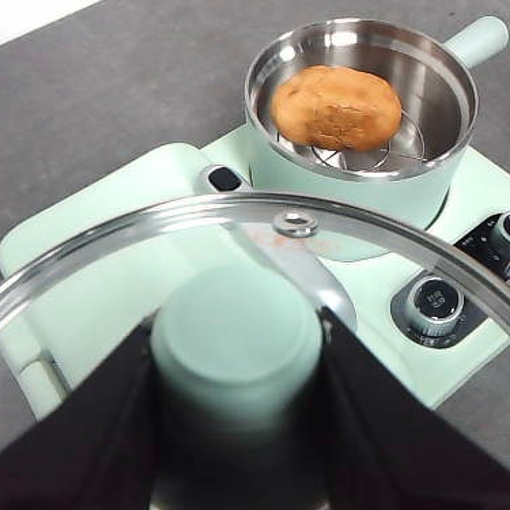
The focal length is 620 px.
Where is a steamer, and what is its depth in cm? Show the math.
Location: (363, 114)
Edges: (247, 70), (473, 125)
Size in the image = √((473 − 247)² + (125 − 70)²) = 233 px
True size ≈ 15.5 cm
Distance from the camera = focal length × true size ÷ size in the image = 620 × 15.5 ÷ 233 = 41.2 cm
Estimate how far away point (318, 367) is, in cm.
9.9
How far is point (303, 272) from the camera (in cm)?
18.2
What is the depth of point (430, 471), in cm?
7.0
